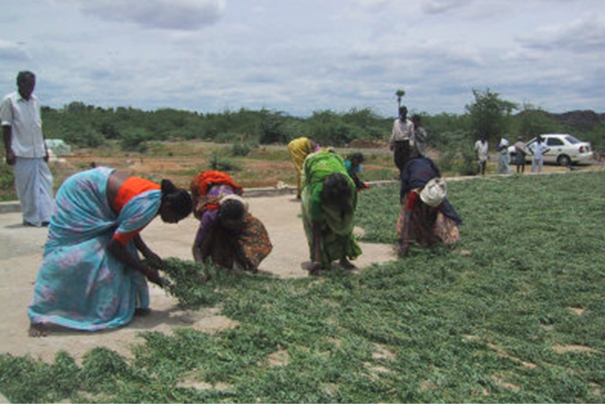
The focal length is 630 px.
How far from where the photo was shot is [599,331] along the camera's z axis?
4680 millimetres

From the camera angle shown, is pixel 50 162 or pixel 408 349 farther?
pixel 50 162

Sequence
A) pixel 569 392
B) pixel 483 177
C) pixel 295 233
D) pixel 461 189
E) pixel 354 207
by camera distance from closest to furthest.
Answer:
1. pixel 569 392
2. pixel 354 207
3. pixel 295 233
4. pixel 461 189
5. pixel 483 177

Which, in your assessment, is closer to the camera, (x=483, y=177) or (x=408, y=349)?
(x=408, y=349)

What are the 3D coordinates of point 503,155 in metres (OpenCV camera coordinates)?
(6.14, -1.43, 19.17)

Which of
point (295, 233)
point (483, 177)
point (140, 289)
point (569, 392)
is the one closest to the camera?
point (569, 392)

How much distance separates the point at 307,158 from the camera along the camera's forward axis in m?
6.84

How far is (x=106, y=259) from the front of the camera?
4.64 meters

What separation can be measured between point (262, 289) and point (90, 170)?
6.06 ft

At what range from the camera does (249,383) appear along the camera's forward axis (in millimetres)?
3645

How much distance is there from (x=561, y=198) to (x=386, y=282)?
23.5 feet

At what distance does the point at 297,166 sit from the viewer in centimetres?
1134

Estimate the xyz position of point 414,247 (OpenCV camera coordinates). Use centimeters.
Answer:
(135, 55, 757)

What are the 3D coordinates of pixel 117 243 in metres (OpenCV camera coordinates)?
(-1.35, 0.30, 4.56)

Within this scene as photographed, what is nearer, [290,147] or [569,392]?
[569,392]

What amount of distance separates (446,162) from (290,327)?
1783cm

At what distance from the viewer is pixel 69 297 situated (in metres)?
4.59

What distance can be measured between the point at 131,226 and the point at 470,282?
3255 millimetres

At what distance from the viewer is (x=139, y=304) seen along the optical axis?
4.98 meters

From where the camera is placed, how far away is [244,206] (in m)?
5.87

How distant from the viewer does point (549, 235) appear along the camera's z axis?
8219 millimetres

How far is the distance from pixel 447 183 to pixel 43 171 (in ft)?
30.7

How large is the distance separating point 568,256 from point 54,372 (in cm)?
564
